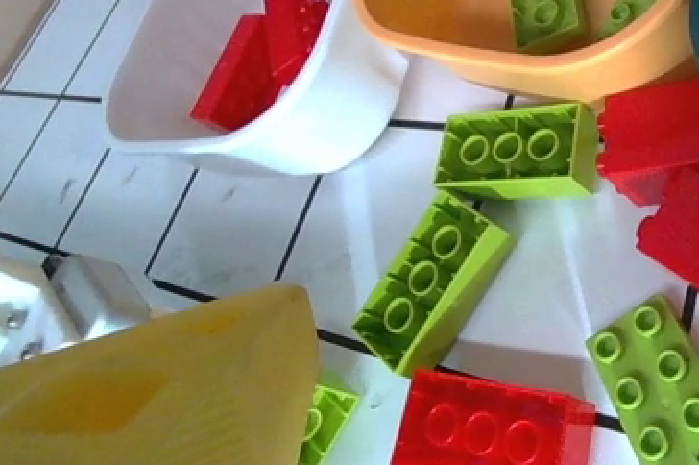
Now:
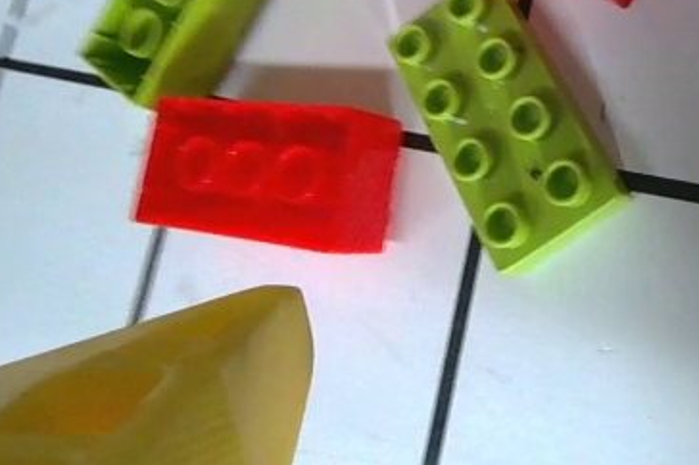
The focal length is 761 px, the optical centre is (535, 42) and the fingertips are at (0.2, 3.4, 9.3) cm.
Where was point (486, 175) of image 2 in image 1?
[664, 456]
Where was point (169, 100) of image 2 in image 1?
[423, 372]
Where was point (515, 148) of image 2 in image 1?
[685, 437]
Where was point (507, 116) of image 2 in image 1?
[681, 411]
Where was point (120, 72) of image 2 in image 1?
[378, 342]
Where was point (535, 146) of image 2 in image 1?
out of view
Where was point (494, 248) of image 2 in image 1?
out of view
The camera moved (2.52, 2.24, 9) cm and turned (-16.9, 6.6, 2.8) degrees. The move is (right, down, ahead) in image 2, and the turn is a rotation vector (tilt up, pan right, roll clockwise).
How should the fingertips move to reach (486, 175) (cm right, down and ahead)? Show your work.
In image 1: (664, 456)
Lens distortion: small
Without the rotation = (664, 456) rotated by (16.9, -6.6, -2.8) degrees = (579, 192)
Parallax in x = 579 - 486 = 93 px
Pixels from centre = 579 - 535 = 44 px
Depth = (focal length * move right - pixels from centre * move ahead) / parallax = (761 * 2.52 - 44 * 9) / 93 = (1917.72 - 396) / 93 = 1521.72 / 93 = 16.4 cm
Right of the camera = (x - centre x) * depth / focal length = (486 - 535) * 16.4 / 761 = -1.1 cm
Down from the camera = (y - centre y) * depth / focal length = (175 - 42) * 16.4 / 761 = 2.9 cm
From the fingertips = (right, down, depth) - fingertips = (-1.1, 2.9, 16.4) - (0.2, 3.4, 9.3) = (-1.3, -0.5, 7.1) cm
Would closing now pinch that exact spot? no
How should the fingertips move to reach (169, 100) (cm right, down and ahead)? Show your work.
In image 1: (423, 372)
Lens distortion: small
Without the rotation = (423, 372) rotated by (16.9, -6.6, -2.8) degrees = (354, 140)
Parallax in x = 354 - 169 = 185 px
Pixels from centre = 354 - 535 = -181 px
Depth = (focal length * move right - pixels from centre * move ahead) / parallax = (761 * 2.52 - (-181) * 9) / 185 = (1917.72 - (-1629)) / 185 = 3546.72 / 185 = 19.2 cm
Right of the camera = (x - centre x) * depth / focal length = (169 - 535) * 19.2 / 761 = -9.2 cm
Down from the camera = (y - centre y) * depth / focal length = (100 - 42) * 19.2 / 761 = 1.5 cm
From the fingertips = (right, down, depth) - fingertips = (-9.2, 1.5, 19.2) - (0.2, 3.4, 9.3) = (-9.4, -1.9, 9.9) cm
Would closing now pinch that exact spot? no
